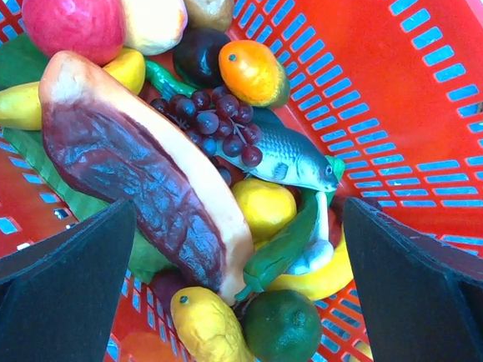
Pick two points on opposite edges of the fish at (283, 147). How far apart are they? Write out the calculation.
Physical size ≈ 5.8 cm
Edges: (271, 181), (291, 129)
Size in the image = sqrt((291 - 271)^2 + (181 - 129)^2) = 56 px
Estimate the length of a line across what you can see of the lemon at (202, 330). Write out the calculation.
Physical size ≈ 4.7 cm
Edges: (181, 340), (235, 317)
Size in the image = sqrt((235 - 181)^2 + (340 - 317)^2) = 59 px
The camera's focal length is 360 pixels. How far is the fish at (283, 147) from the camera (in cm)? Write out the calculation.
Distance = focal length * physical size / size in the image = 360 * 5.8 / 56 = 37.3 cm
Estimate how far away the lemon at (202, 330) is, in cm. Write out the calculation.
Distance = focal length * physical size / size in the image = 360 * 4.7 / 59 = 28.7 cm
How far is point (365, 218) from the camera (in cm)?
12.2
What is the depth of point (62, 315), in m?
0.089
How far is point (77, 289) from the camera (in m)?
0.096
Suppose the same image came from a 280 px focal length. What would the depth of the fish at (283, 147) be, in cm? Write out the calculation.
Distance = focal length * physical size / size in the image = 280 * 5.8 / 56 = 29.0 cm
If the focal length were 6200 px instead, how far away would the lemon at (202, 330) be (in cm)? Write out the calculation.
Distance = focal length * physical size / size in the image = 6200 * 4.7 / 59 = 493.9 cm
